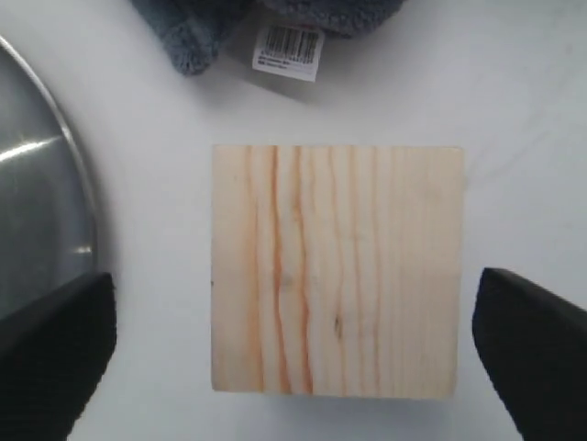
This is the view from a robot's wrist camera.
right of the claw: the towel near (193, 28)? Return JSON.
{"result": false}
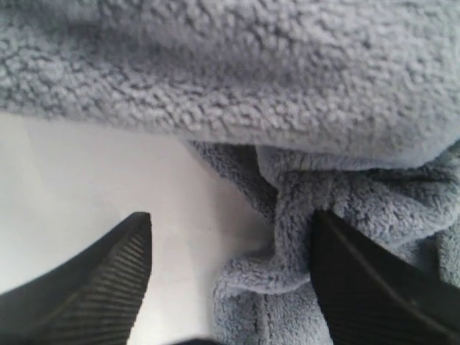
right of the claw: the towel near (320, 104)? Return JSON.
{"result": true}
